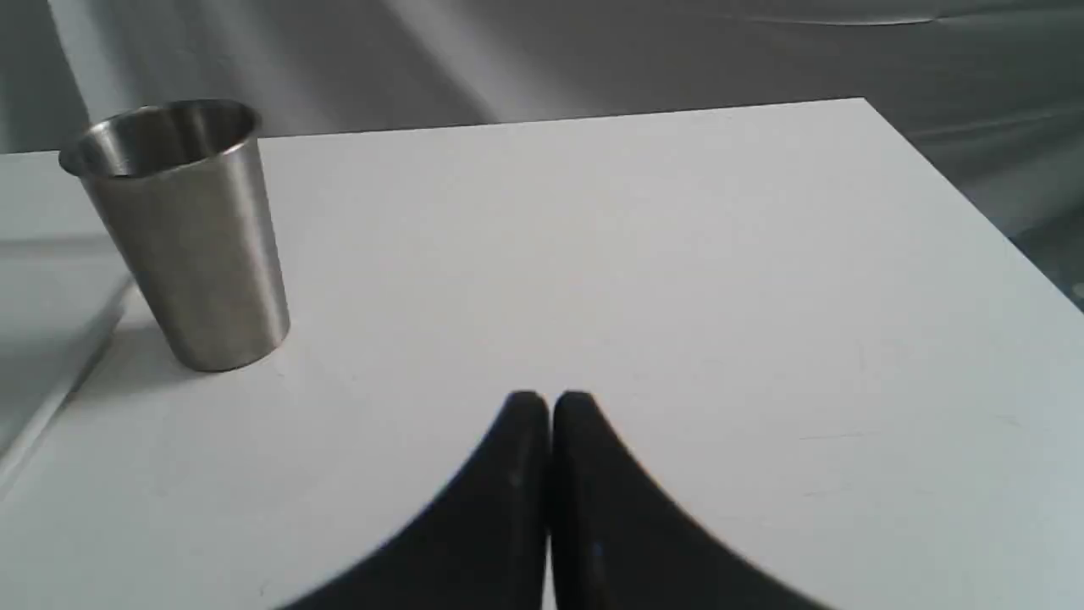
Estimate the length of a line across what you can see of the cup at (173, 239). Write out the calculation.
Real size ≈ 13.8 cm
Endpoints: (154, 106), (193, 369)
Apparent size = √((193 - 154)² + (369 - 106)²) = 266 px
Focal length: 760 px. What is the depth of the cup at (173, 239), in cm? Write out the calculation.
Depth = focal length × real size / apparent size = 760 × 13.8 / 266 = 39.4 cm
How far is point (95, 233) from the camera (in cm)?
52.4
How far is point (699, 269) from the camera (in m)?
0.491
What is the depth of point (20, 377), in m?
0.398
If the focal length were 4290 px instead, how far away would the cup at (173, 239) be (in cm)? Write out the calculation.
Depth = focal length × real size / apparent size = 4290 × 13.8 / 266 = 222.6 cm
